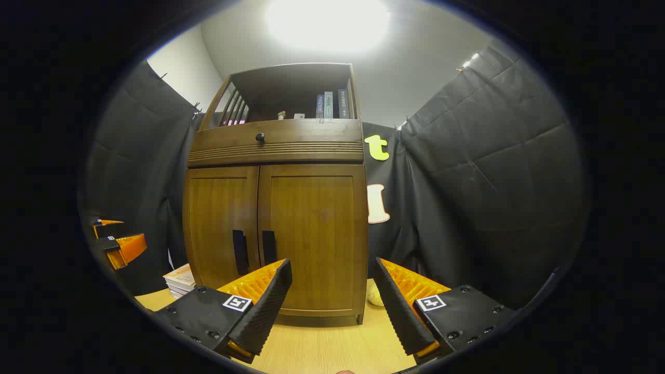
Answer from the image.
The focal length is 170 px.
1. How far is the point at (293,212) from where the picture was taken? I need it in centimetres.
38.1 cm.
2. Estimate the true distance between the point at (292,306) and the brown wooden double-door shoe cabinet at (275,208). I need it in centimetres.
32.3 cm.
3. does the point at (338,172) sit further than 20 cm away from the lens
(Y/N)
Y.
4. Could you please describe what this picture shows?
A fisheye view from a robot's gripper shows a brown wooden cabinet with two closed doors and an open upper shelf, standing on a light wooden surface in front of black drapes, with black and orange gripper fingers in the foreground.
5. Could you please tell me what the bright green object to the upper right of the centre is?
It is a cut-out of the lowercase letter "t".
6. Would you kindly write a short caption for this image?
A robot gripper facing a piece of wooden furniture surrounded by black curtains.
